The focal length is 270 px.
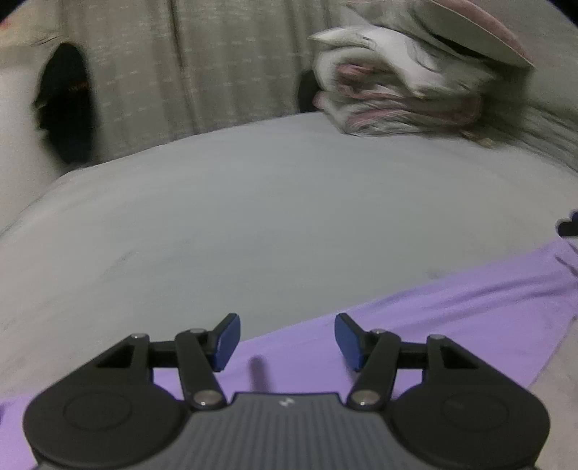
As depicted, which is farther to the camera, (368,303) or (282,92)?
(282,92)

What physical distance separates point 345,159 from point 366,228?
254 mm

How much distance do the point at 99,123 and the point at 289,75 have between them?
160.9 cm

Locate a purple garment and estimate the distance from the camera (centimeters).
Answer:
(452, 307), 17.4 centimeters

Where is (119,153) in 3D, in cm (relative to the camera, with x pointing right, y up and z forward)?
(-140.2, 83.7, 183.5)

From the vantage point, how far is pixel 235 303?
0.698 feet

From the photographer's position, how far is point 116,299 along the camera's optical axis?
231 millimetres

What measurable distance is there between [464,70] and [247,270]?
764 mm

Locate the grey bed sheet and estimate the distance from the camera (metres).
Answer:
(271,217), 0.324 metres

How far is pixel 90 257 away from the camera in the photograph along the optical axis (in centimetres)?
30.8

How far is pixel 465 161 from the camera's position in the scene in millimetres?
429

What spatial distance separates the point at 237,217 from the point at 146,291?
14.9 cm

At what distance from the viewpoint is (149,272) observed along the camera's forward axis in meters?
0.262

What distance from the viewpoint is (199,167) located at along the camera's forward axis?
56.9cm

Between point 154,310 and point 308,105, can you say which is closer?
point 154,310

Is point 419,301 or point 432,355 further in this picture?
point 419,301

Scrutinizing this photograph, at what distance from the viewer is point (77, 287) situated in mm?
255

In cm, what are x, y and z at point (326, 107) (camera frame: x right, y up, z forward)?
(15.5, 57.5, 94.6)

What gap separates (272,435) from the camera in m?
0.048
